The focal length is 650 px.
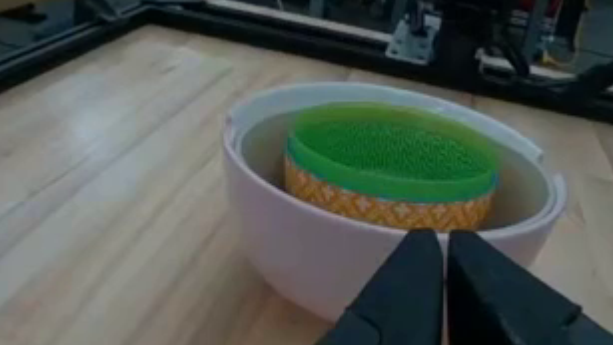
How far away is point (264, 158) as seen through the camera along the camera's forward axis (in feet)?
1.188

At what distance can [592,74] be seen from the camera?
2.379ft

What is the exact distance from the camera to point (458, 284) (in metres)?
0.092

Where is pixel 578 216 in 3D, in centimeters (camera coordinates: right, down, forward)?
(22.1, 3.6, 50.3)

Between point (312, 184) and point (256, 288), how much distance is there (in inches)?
3.25

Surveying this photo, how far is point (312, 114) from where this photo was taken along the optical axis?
38.0cm

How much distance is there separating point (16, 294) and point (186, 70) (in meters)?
0.368

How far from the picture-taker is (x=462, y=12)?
0.704 meters

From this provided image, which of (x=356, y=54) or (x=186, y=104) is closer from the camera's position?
(x=186, y=104)

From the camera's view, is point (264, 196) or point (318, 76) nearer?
point (264, 196)

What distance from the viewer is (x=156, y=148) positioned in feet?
1.690

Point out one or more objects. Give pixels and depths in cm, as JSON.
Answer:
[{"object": "white bowl", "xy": [332, 236], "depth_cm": 28.5}, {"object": "green bowl", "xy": [392, 146], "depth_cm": 39.3}]

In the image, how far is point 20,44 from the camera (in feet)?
2.331

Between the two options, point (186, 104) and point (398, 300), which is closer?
point (398, 300)

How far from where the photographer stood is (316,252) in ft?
0.972

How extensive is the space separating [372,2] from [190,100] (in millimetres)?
3027

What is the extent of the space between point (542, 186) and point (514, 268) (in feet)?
0.866

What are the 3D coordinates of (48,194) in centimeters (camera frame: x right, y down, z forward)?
(-16.2, 1.3, 43.8)
